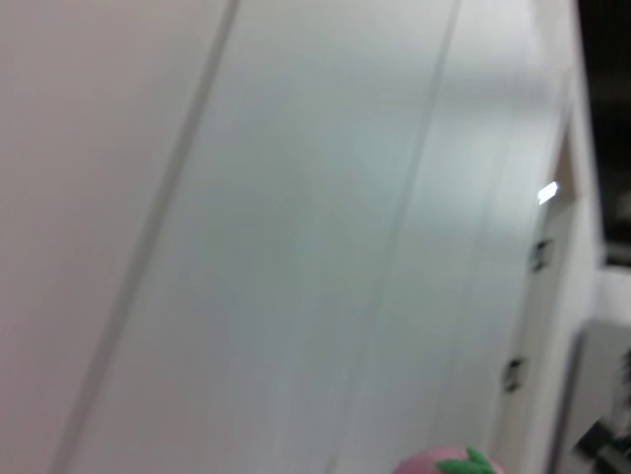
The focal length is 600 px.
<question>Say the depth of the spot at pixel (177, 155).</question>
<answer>Approx. 0.355 meters</answer>
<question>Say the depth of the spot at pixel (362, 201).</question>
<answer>Approx. 0.562 meters</answer>
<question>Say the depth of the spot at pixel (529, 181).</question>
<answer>Approx. 1.065 meters</answer>
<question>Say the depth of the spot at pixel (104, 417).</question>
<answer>Approx. 0.341 meters</answer>
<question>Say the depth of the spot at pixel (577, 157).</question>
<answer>Approx. 1.367 meters</answer>
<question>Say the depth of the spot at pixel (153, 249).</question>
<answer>Approx. 0.356 meters</answer>
